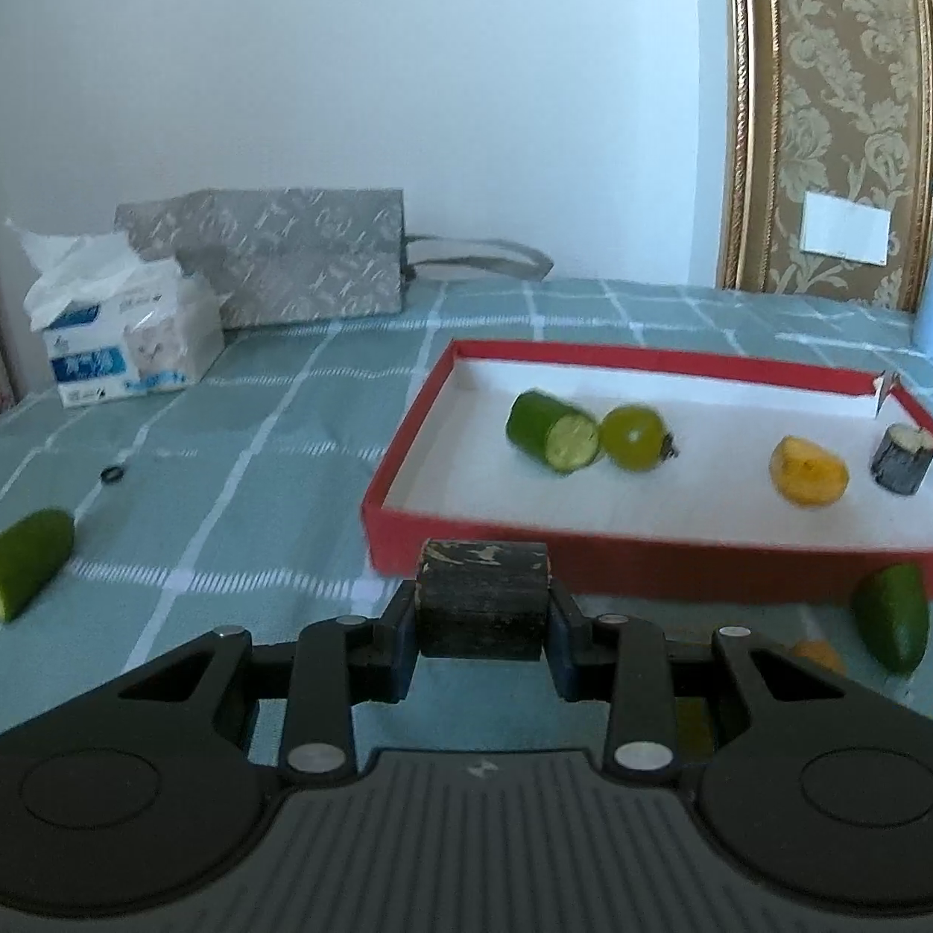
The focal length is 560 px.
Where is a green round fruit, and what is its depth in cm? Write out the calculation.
Pixel: (637, 440)
Opposite edges: (618, 407), (651, 468)
Apparent size = sqrt((651 - 618)^2 + (468 - 407)^2) = 69 px
Real size: about 3.4 cm
Depth = focal length * real size / apparent size = 560 * 3.4 / 69 = 27.6 cm
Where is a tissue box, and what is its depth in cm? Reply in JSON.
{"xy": [136, 342], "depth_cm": 34.8}
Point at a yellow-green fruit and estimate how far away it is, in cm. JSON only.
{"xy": [807, 473], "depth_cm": 24.7}
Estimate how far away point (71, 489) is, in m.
0.27
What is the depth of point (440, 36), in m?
0.59
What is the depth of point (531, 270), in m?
0.61
